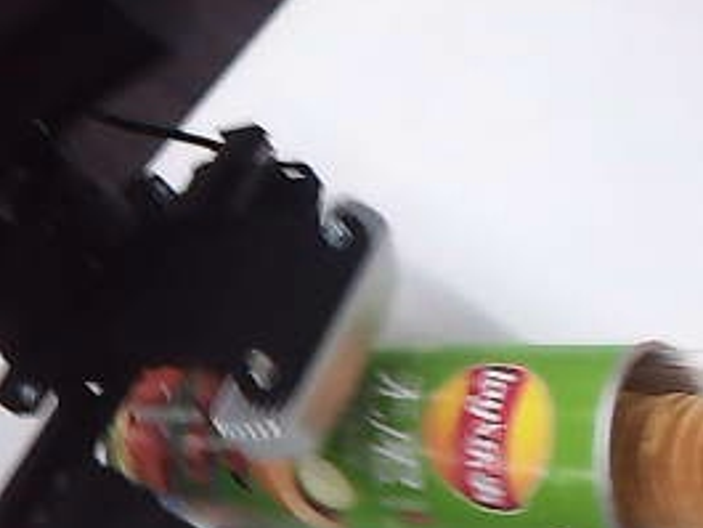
Q: I'd like the distance from the camera to pixel 213,176.
A: 39.3 centimeters
Q: What's the distance from my viewpoint to pixel 584,510?
A: 31.4 centimeters
Q: Are the camera and pixel 460,301 separated by more than 30 centimeters? Return a boolean.
A: true
